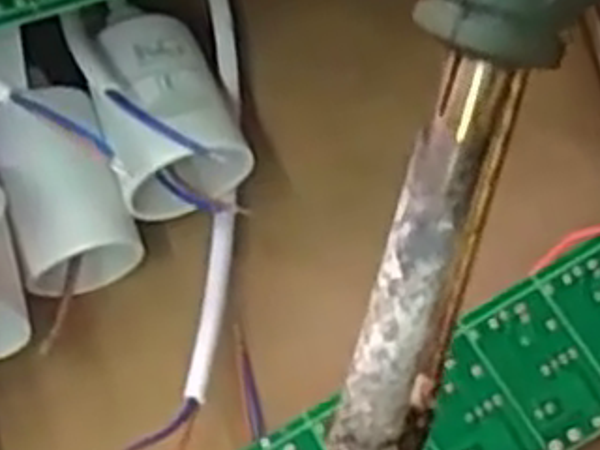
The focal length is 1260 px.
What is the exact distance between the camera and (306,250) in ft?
1.005

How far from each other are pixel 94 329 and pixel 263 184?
0.053 m

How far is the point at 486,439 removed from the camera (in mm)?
276

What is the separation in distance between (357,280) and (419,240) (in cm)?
8.1

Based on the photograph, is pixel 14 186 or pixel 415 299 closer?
pixel 415 299

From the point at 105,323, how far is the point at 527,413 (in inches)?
3.99

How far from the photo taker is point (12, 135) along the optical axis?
29.3 centimetres

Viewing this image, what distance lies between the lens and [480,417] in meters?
0.278

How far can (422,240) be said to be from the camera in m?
0.227

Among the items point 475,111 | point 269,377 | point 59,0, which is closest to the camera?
point 475,111

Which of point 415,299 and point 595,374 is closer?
point 415,299

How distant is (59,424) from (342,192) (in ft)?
0.285

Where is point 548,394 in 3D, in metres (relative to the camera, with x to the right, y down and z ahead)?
(0.055, 0.038, 0.278)

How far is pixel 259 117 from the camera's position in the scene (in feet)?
1.030

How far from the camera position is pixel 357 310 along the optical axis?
0.305 meters

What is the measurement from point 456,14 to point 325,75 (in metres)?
0.114

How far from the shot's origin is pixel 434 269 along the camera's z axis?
0.747 feet

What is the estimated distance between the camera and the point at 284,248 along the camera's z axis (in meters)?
0.305

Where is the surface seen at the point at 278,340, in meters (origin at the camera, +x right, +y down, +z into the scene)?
(-0.005, 0.028, 0.300)

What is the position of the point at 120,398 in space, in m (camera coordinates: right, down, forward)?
(-0.041, 0.040, 0.292)

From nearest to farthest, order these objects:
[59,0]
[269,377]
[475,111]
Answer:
[475,111]
[59,0]
[269,377]

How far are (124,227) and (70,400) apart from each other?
4.2cm
